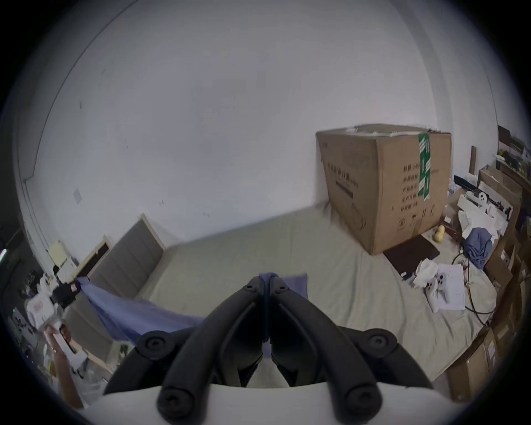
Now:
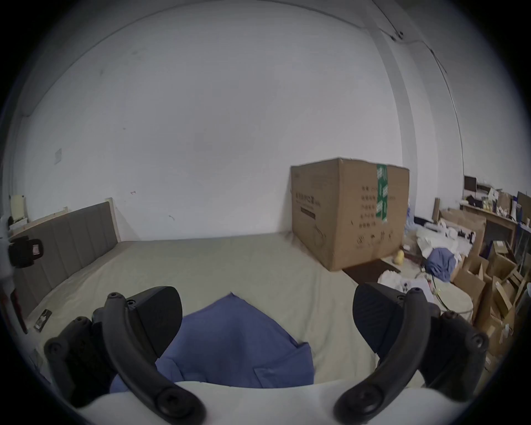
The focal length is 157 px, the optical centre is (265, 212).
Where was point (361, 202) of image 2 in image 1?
[402, 185]
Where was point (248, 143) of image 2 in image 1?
[261, 119]
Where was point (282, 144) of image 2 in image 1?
[300, 111]
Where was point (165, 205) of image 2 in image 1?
[196, 205]
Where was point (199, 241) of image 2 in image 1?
[239, 232]
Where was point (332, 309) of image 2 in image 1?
[370, 304]
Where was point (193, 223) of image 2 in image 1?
[229, 214]
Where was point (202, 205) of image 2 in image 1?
[232, 196]
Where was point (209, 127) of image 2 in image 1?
[213, 115]
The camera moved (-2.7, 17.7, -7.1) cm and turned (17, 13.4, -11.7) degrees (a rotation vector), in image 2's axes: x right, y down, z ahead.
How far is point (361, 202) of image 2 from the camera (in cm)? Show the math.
Match in image 1: (402, 185)
Lens distortion: too large to triangulate
Depth by eye ≈ 59.4 cm
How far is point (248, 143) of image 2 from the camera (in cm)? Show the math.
Match in image 1: (261, 119)
Lens distortion: too large to triangulate
Depth by eye ≈ 104.1 cm
